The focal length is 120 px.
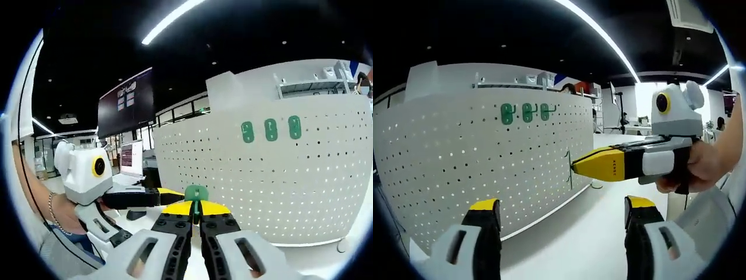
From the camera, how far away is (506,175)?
0.247 m

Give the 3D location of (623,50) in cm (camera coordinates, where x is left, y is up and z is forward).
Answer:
(-175.1, 260.5, 240.5)

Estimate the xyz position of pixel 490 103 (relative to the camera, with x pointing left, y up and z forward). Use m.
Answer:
(0.140, 0.077, 0.205)

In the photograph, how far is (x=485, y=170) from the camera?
212 mm

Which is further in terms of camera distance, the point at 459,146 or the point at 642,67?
the point at 642,67

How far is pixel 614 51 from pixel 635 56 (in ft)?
4.178

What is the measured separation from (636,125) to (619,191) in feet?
11.995

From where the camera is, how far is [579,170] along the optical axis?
114mm

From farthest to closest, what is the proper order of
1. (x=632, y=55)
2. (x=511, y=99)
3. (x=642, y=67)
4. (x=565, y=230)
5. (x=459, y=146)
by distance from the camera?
1. (x=642, y=67)
2. (x=632, y=55)
3. (x=565, y=230)
4. (x=511, y=99)
5. (x=459, y=146)

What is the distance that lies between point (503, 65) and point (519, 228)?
124.35 inches

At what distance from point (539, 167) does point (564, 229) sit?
197mm

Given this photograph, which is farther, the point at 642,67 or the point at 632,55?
the point at 642,67

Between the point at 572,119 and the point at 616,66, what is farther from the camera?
the point at 616,66

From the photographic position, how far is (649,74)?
11.658ft

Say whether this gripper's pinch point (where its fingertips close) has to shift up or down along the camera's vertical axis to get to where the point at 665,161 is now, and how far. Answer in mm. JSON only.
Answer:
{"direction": "up", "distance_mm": 34}

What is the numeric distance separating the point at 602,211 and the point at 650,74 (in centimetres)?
540.4

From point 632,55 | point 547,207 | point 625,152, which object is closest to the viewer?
point 625,152

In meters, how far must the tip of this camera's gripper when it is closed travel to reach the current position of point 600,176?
0.048

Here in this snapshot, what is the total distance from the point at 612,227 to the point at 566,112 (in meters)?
0.371

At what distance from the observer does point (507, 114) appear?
0.779 ft

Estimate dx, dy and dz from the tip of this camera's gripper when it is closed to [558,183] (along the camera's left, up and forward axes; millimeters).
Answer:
(7, -76, 245)

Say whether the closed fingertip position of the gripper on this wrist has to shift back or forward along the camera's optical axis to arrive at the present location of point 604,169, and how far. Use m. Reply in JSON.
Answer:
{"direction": "back", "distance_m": 0.023}

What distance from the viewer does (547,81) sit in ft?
8.793

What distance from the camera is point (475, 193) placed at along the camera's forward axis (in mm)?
193

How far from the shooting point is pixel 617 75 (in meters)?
4.182

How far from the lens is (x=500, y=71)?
7.406ft

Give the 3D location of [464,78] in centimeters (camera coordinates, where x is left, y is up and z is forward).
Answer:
(199.2, 130.4, 168.9)
